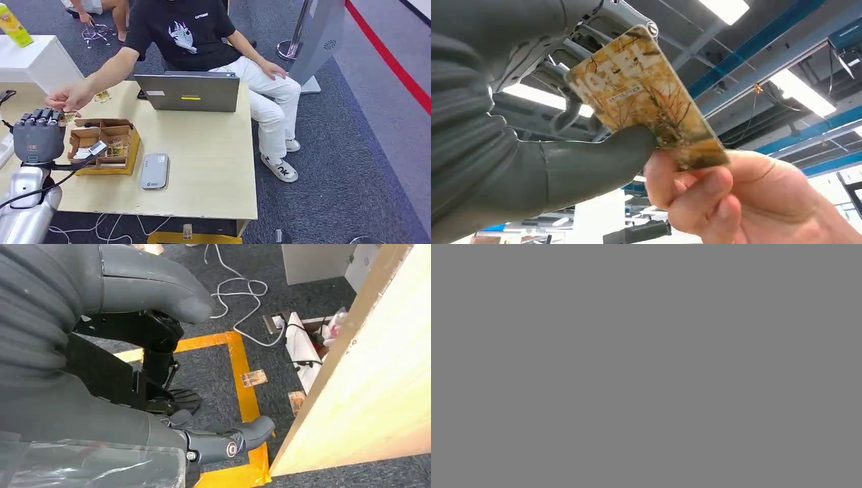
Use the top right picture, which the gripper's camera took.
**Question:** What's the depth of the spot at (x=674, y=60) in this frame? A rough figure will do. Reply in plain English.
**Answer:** The spot at (x=674, y=60) is at a depth of 232 cm.

